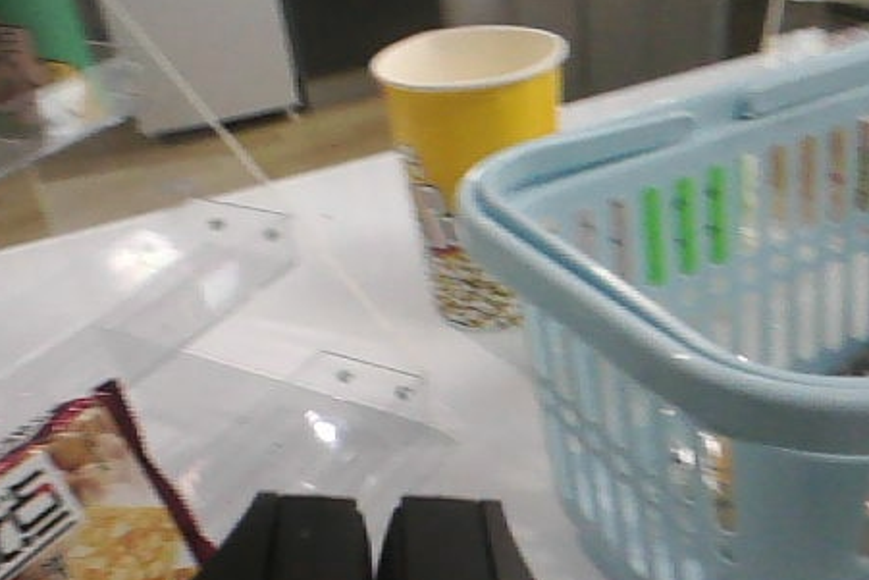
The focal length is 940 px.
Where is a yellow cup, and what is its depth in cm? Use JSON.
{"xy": [469, 93], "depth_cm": 55.2}
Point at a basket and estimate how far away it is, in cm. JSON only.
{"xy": [760, 239], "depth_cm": 48.7}
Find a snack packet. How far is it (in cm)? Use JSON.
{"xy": [16, 577], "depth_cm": 38.1}
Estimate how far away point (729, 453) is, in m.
0.303
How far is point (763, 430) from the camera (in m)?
0.260
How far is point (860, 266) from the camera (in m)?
0.524
